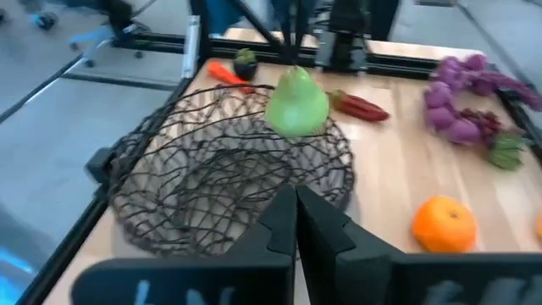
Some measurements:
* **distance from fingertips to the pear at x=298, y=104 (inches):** 8
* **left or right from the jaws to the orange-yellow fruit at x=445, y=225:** right
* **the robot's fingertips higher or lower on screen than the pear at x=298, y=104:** lower
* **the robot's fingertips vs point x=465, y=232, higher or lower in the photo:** higher
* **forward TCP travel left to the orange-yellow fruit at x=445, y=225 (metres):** 0.20
